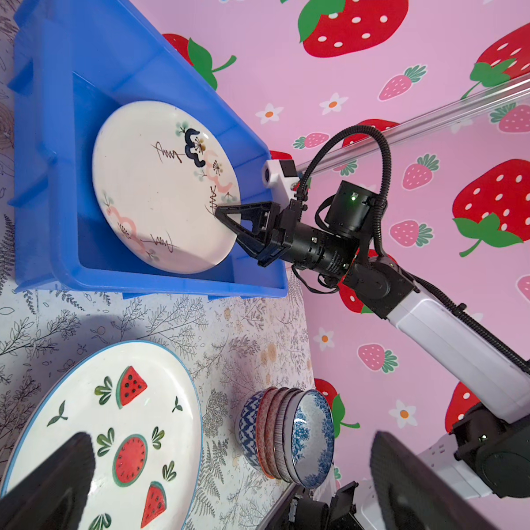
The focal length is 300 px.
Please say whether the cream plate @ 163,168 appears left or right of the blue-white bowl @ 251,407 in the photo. left
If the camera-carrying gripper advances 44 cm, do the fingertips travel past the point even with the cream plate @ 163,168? yes
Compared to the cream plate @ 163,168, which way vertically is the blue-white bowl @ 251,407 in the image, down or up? down
